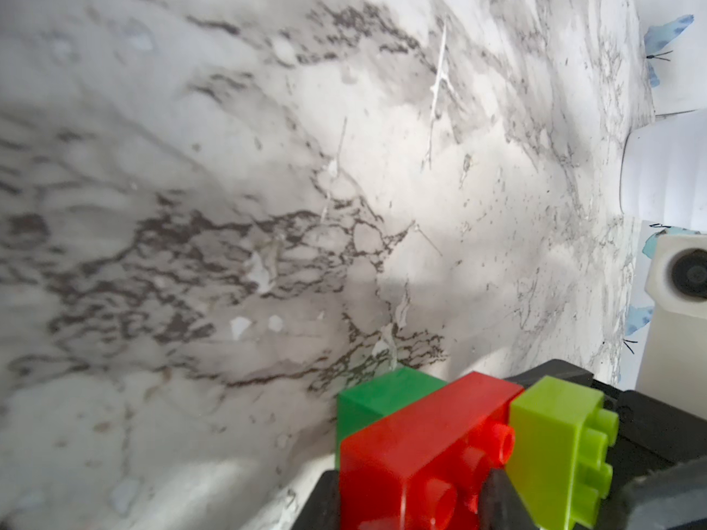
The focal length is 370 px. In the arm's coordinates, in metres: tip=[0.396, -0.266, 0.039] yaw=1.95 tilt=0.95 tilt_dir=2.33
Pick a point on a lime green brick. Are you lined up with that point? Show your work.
Lime green brick: pixel (560, 473)
Spot straight below the gripper: (334, 446)
Error right in the image ≈ 0.019 m
Error up in the image ≈ 0.007 m (measured in the arm's xy plane; from this camera angle, the point appears below the landing spot)
Image right, in the arm's axes = (cos(yaw), sin(yaw)) = (cos(1.95), sin(1.95)) = (-0.370, 0.929)
Image up, in the arm's axes = (-sin(yaw), cos(yaw)) = (-0.929, -0.370)
Move = error right × image right + error up × image up = 0.019 × (-0.370, 0.929) + 0.007 × (-0.929, -0.370) = (-0.014, 0.015) m
Goal = tip + move = (0.396, -0.266) + (-0.014, 0.015) = (0.382, -0.251) m
Length of the move = √((-0.014)² + 0.015²) = 0.021 m
Lined up (within 0.02 m)? 0.021 ≥ 0.02, so no
